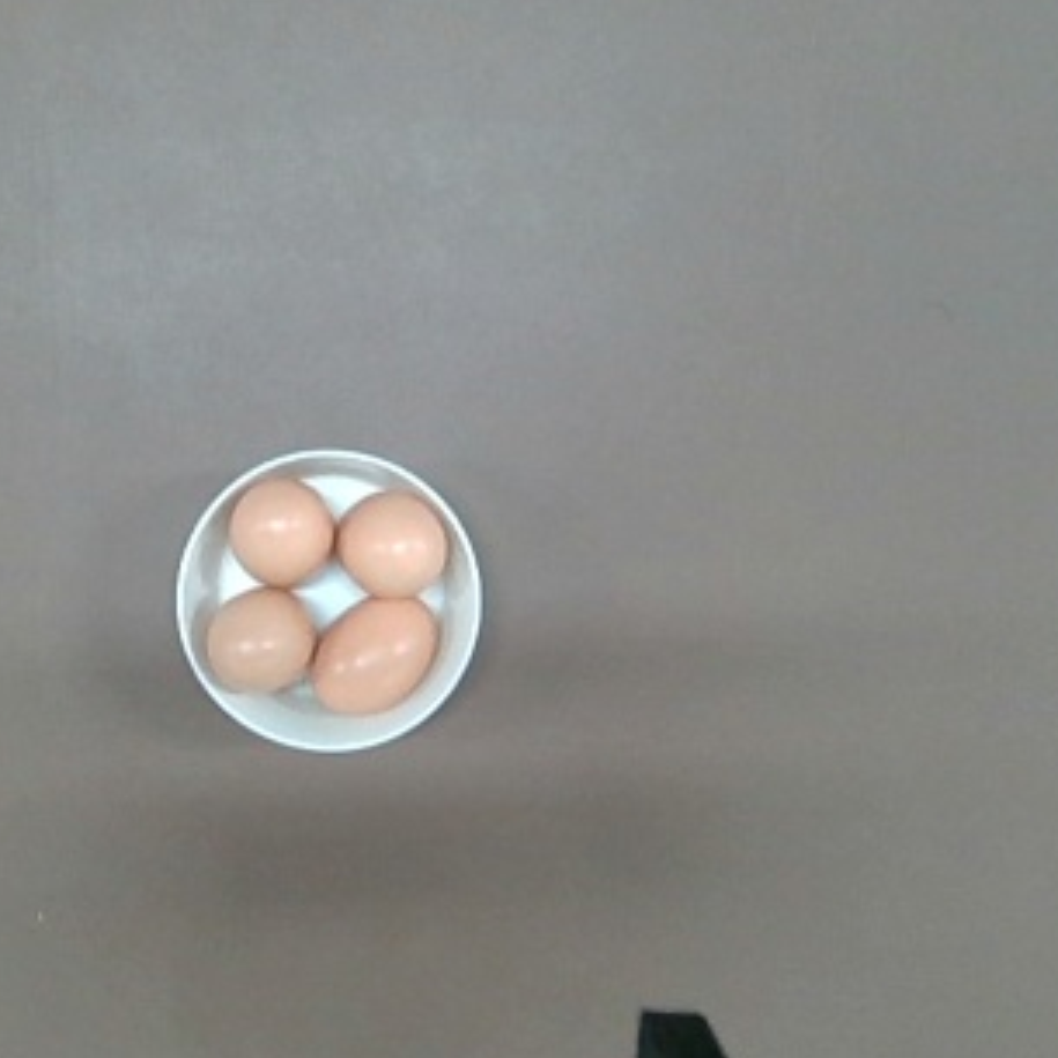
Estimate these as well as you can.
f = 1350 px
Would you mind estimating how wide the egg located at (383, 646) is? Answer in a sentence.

It's about 5.4 cm across.

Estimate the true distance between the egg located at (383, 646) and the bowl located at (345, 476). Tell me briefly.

Roughly 7.2 cm in a straight line.

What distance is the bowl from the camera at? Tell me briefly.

Somewhere near 54.2 cm.

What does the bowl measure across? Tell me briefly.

12.0 cm wide.

